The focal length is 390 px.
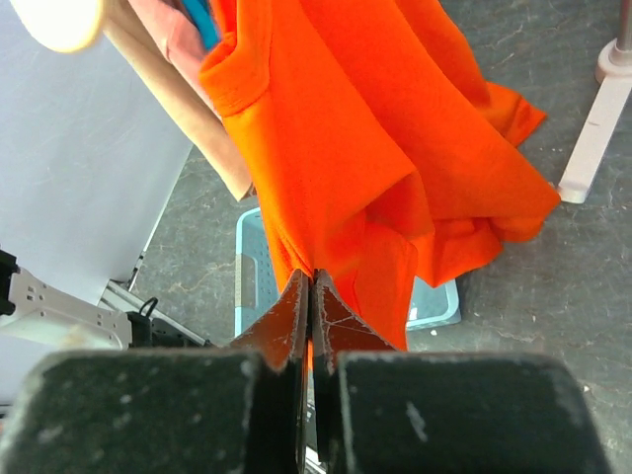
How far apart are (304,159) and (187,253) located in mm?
654

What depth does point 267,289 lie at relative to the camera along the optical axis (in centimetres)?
58.7

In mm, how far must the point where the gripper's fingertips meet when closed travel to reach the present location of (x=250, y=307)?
418

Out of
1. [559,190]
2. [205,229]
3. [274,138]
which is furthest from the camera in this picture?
[205,229]

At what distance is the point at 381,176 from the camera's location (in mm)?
190

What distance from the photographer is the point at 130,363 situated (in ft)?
0.111

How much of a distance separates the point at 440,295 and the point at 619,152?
0.839ft

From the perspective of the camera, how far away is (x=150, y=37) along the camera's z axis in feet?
0.981

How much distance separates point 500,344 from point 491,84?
32.6cm

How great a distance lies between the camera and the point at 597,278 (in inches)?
15.86

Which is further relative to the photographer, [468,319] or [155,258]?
[155,258]

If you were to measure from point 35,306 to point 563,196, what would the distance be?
58.9 centimetres

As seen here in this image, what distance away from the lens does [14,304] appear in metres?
0.384

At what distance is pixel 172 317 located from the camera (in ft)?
2.376

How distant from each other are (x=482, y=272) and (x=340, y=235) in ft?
1.130

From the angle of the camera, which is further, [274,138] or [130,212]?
[130,212]

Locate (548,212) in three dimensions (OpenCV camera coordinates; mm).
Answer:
(250, -27, 411)

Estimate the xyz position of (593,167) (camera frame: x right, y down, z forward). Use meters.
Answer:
(0.307, -0.078, 0.420)

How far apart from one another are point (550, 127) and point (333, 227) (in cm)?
43.7

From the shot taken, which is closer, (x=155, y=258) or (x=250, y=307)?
(x=250, y=307)

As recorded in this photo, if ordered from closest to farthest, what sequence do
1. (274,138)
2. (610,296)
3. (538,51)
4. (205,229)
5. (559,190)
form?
(274,138)
(610,296)
(559,190)
(538,51)
(205,229)

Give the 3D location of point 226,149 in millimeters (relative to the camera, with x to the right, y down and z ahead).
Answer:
(-82, -81, 354)

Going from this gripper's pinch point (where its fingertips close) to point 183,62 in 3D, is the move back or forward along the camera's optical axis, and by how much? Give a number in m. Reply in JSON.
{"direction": "forward", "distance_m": 0.145}

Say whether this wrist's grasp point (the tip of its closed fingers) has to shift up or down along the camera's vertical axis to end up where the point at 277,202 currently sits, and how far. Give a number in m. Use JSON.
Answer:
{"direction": "up", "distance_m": 0.030}

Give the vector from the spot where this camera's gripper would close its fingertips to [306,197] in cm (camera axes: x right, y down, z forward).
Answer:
(-0.2, -3.3, 1.1)

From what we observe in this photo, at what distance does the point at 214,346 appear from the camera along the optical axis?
0.647m

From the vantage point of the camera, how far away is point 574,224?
0.430m
